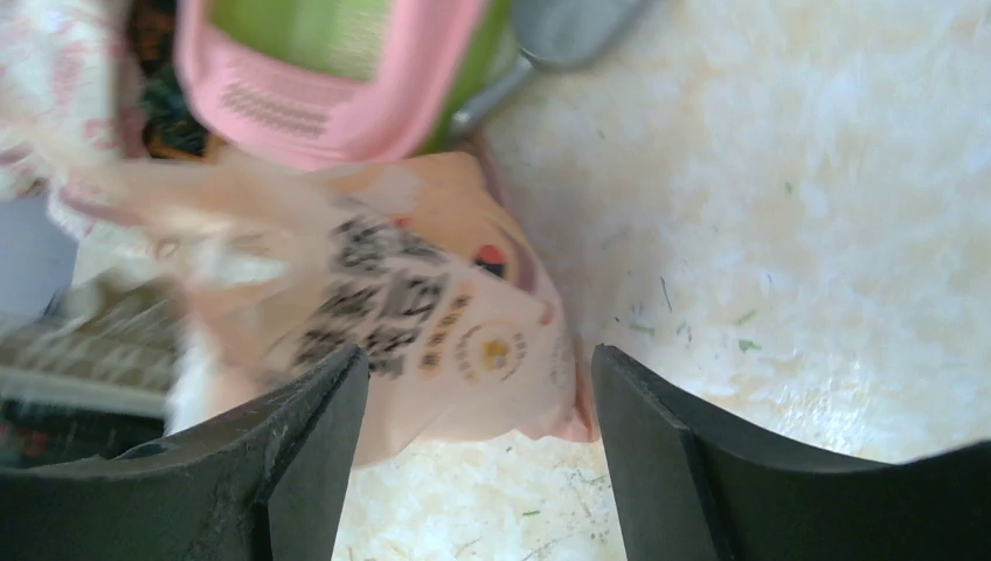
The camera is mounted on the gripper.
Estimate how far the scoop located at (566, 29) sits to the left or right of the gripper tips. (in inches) Right: 2.3 in.
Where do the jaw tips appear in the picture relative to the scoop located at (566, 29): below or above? Below.
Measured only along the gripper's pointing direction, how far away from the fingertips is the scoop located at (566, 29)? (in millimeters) 311 mm.
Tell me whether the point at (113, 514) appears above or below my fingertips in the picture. Below.
